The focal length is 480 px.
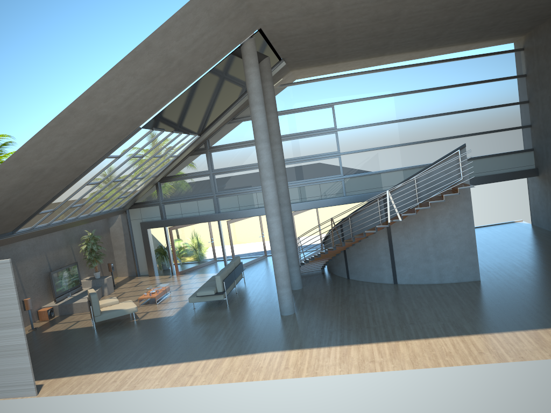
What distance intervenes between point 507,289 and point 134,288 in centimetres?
1268

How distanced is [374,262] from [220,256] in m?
9.73

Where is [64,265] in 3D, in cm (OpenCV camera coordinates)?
(-751, 212, 1698)

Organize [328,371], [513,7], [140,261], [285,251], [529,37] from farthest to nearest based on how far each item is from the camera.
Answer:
[140,261] > [529,37] > [513,7] > [285,251] > [328,371]

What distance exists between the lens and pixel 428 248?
506 inches

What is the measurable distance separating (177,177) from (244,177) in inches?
108

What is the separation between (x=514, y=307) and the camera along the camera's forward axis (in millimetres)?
10344

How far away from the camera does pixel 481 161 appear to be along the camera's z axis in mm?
17873

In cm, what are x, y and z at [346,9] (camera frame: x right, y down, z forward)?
(165, -457, 1105)

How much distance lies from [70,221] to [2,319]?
21.7ft

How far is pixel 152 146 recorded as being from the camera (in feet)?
46.8

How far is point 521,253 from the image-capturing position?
1477 centimetres

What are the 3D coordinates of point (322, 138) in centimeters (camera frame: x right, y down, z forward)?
(174, -254, 1781)

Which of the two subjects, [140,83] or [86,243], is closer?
[140,83]

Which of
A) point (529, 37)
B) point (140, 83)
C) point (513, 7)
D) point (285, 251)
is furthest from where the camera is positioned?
point (529, 37)

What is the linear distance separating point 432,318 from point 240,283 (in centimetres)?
746

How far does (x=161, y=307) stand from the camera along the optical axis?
14.6 m

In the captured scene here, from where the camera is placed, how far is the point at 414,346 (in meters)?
9.12

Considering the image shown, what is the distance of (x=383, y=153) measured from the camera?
58.3 feet

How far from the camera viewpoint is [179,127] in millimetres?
14387

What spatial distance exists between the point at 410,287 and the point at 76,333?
9.27m

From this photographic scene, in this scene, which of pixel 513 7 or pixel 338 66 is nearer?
pixel 513 7

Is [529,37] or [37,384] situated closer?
[37,384]
